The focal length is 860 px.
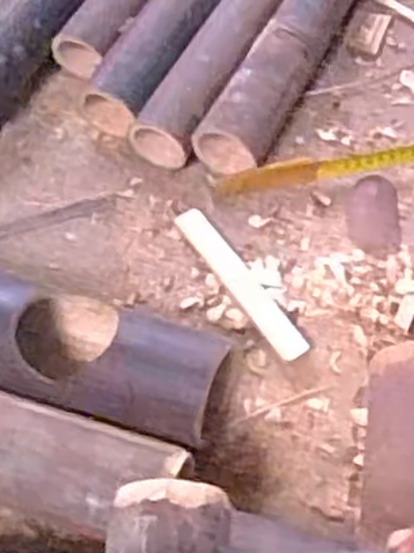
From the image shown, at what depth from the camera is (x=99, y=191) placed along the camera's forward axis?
0.750 metres

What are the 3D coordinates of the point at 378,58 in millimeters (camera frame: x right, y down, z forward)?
(168, -214, 821)

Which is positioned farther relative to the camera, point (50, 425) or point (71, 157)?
point (71, 157)

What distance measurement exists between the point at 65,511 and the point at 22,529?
67mm

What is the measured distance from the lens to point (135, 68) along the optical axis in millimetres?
768

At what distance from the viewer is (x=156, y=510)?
46.5cm

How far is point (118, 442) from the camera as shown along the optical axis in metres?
0.556

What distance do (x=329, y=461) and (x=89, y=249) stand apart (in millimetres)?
259

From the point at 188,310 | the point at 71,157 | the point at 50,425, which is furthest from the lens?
the point at 71,157

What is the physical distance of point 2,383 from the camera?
0.595 meters

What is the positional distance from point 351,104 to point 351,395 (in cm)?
29.7

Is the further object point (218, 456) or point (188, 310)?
point (188, 310)

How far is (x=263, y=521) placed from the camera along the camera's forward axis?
21.96 inches

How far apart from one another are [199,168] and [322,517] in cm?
30.9

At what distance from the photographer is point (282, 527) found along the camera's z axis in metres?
0.552

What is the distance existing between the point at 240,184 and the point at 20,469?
11.65 inches

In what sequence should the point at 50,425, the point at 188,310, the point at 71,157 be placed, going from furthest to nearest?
the point at 71,157, the point at 188,310, the point at 50,425

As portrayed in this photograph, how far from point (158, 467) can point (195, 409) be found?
42 millimetres

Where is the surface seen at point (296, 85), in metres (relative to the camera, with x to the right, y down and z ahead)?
(0.078, -0.167, 0.740)

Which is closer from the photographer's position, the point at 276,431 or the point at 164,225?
the point at 276,431

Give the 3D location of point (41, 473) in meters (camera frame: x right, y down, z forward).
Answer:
(-0.099, 0.119, 0.554)

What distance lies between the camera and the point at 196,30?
2.630 ft

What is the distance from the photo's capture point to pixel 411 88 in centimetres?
79.2
